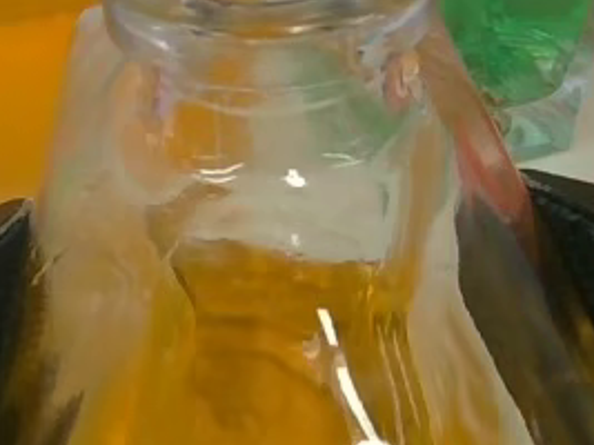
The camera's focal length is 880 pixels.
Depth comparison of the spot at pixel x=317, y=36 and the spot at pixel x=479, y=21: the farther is the spot at pixel x=479, y=21.
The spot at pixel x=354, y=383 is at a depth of 8 centimeters.
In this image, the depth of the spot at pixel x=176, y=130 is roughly 9 centimeters.
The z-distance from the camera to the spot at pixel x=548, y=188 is 9 centimeters.
